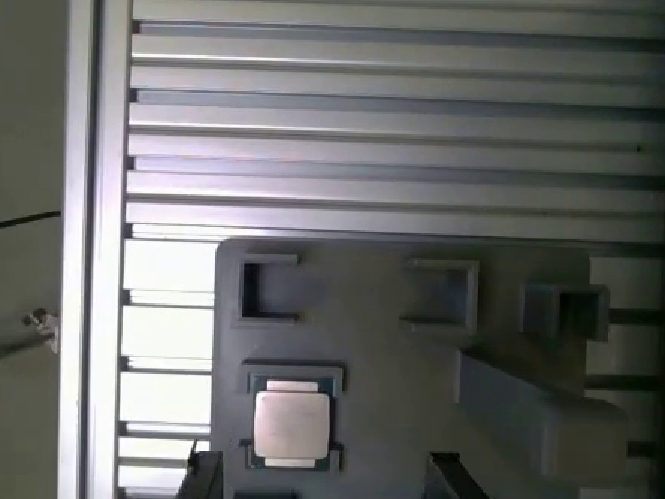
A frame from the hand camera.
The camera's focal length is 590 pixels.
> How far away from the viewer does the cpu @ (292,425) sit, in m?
0.324
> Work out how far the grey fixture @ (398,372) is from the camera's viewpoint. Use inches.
13.6
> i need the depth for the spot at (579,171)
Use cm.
36.2
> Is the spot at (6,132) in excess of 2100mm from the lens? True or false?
false
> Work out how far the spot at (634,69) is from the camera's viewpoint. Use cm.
36.6
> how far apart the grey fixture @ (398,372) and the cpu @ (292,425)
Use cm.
6.9
